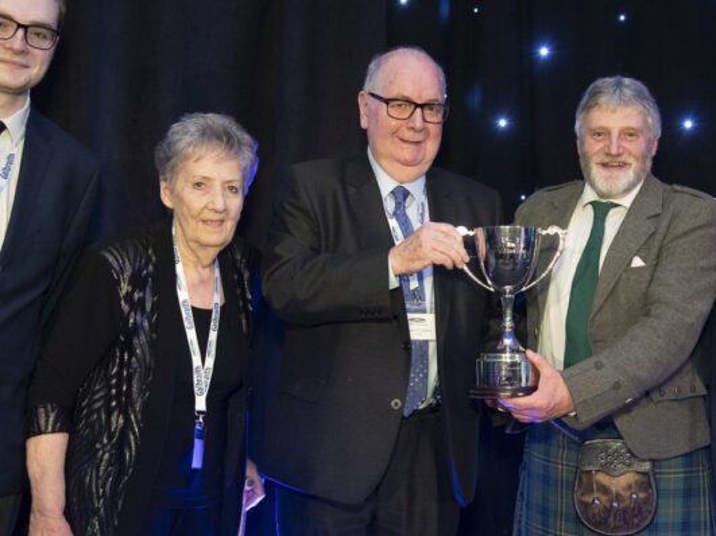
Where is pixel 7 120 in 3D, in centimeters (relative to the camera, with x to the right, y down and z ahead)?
(-92, -39, 240)

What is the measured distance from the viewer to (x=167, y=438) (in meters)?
2.21

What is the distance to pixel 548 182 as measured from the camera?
3240 mm

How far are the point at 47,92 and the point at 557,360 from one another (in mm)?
1797

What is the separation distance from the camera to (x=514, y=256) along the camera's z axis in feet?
7.27

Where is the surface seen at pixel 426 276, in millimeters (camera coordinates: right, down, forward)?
(185, 24, 2408)

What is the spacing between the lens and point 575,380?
2287 millimetres

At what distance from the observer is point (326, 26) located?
3.06 m

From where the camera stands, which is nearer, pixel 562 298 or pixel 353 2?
pixel 562 298

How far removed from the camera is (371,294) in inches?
86.9

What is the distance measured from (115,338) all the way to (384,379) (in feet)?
2.23

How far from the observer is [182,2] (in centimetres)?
299

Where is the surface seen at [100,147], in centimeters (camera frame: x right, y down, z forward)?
(-81, -38, 289)

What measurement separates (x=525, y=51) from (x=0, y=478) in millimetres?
2243

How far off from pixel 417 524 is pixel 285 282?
725 millimetres

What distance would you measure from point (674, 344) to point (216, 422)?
1.22 m

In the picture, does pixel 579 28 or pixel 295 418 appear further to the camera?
pixel 579 28

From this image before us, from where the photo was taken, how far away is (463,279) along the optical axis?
2452mm

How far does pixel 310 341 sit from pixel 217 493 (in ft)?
1.50

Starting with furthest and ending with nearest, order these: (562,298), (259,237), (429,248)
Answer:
1. (259,237)
2. (562,298)
3. (429,248)

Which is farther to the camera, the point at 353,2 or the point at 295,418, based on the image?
the point at 353,2

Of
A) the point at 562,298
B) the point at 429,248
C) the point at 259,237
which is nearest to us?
the point at 429,248

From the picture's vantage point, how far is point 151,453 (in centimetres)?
216
